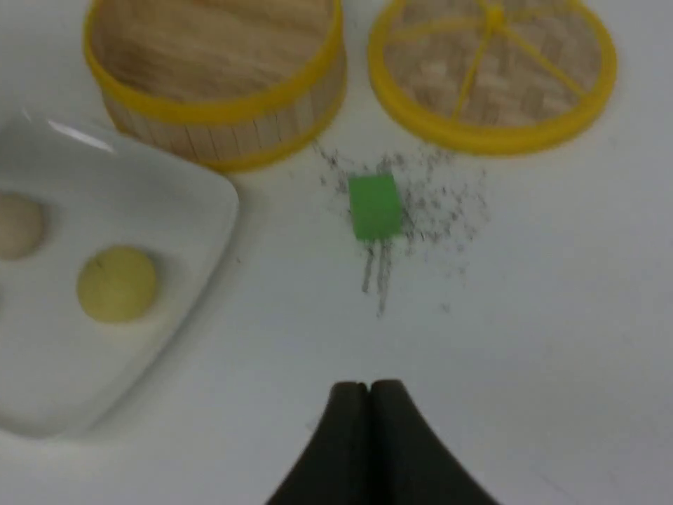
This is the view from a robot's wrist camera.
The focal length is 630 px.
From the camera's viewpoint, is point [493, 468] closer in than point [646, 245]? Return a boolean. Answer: True
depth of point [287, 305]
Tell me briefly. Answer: Maybe 0.452m.
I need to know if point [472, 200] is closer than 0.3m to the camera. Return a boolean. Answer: False
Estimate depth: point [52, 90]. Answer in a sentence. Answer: It's 0.592m away.
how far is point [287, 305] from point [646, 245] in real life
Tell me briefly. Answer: About 0.265m apart.
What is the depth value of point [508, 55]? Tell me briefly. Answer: Looks like 0.543m.
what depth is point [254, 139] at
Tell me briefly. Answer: 0.501m or so.
